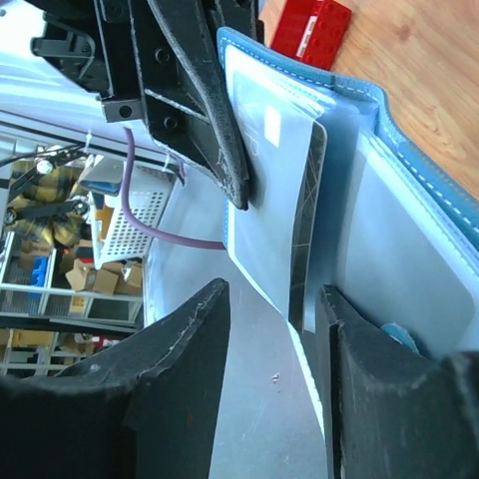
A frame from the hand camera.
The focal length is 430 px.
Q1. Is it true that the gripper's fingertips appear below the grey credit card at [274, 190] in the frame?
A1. Yes

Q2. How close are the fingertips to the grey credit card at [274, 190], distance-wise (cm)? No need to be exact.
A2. About 3 centimeters

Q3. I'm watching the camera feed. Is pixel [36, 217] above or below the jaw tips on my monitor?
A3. Above

